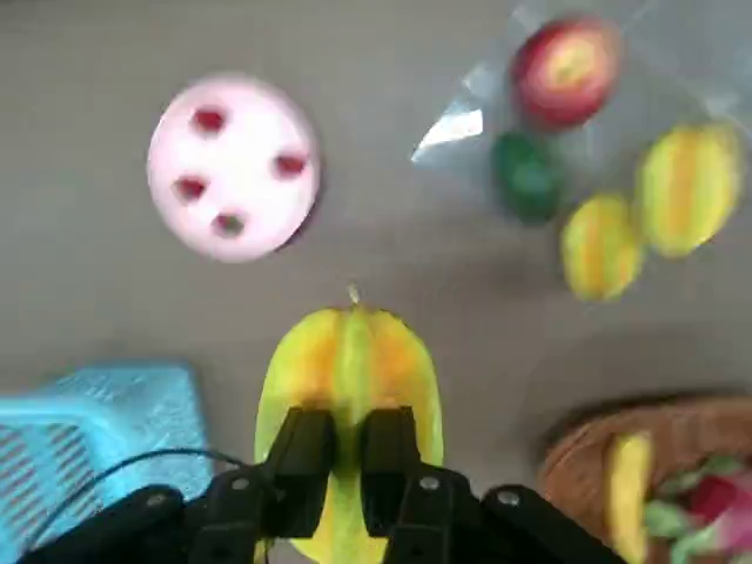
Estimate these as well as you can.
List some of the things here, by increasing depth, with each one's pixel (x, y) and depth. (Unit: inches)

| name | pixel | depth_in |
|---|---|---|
| red apple | [568, 71] | 13.4 |
| green avocado | [529, 181] | 17.2 |
| clear plastic bag | [685, 61] | 18.4 |
| pink dragon fruit | [723, 503] | 20.0 |
| yellow banana | [631, 455] | 20.6 |
| pink round plate | [233, 165] | 21.1 |
| brown wicker basket | [684, 432] | 22.1 |
| blue plastic basket | [55, 438] | 23.7 |

